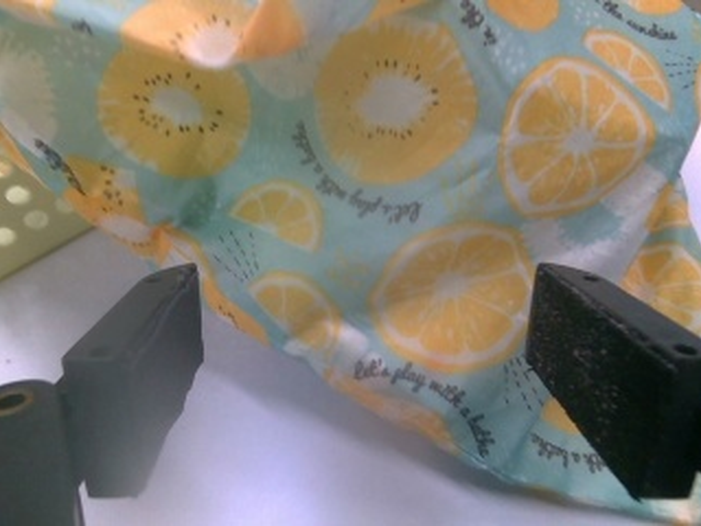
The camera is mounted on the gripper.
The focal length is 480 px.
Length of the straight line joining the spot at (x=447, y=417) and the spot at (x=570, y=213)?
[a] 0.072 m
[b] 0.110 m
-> a
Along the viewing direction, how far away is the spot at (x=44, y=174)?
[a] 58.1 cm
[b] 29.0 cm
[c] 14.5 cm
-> c
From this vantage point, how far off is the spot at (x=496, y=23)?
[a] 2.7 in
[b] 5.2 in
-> b
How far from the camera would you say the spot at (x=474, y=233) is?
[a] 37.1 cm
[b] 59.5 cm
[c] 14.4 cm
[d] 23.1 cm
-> c
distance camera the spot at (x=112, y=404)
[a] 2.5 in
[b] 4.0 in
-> a
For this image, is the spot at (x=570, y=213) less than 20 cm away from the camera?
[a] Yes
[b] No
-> a
